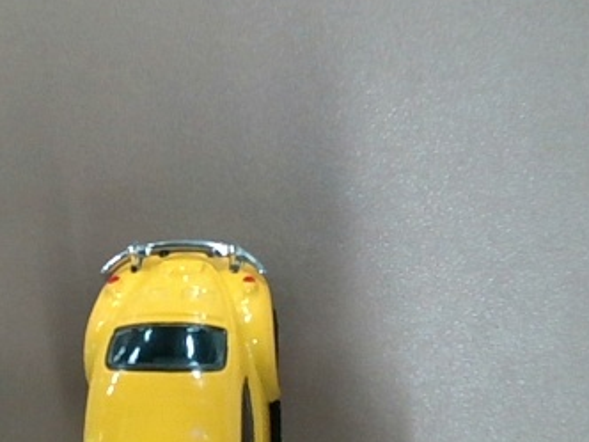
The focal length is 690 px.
<question>distance camera the point at (288, 426)
Tell me briefly.</question>
<answer>17.2 cm.</answer>
<question>Tell me the distance from the camera to the point at (190, 109). Answer in a sentence.</question>
<answer>I'd estimate 17.6 cm.</answer>
<question>How much greater is the camera distance to the point at (392, 100) than to the car at pixel (172, 432)? Tell me briefly.</question>
<answer>Just about 4.2 cm.</answer>
